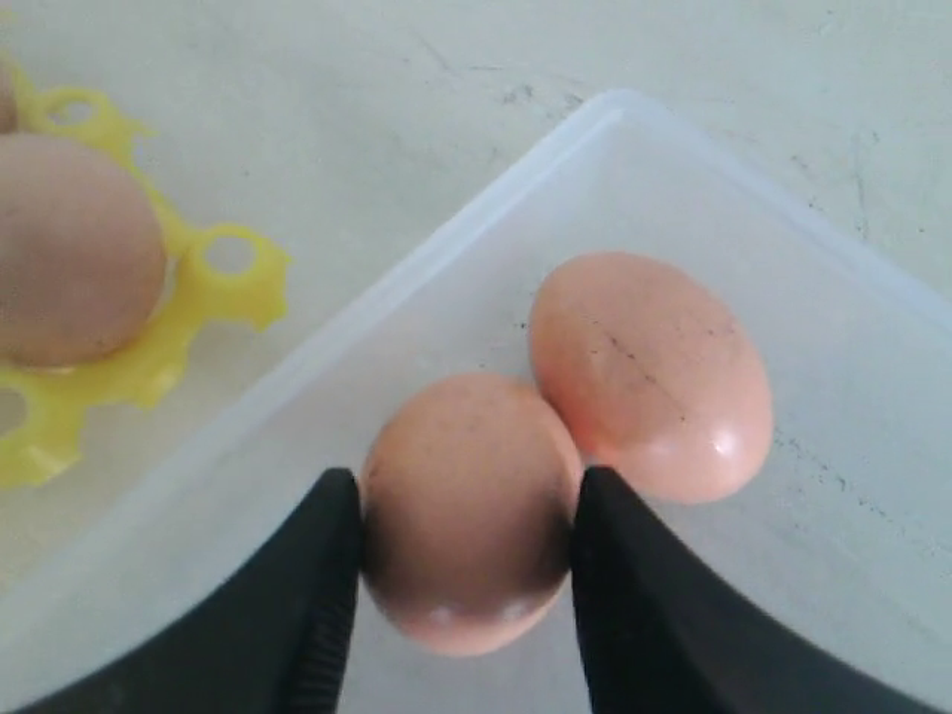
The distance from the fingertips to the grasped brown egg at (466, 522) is 17 millimetres.
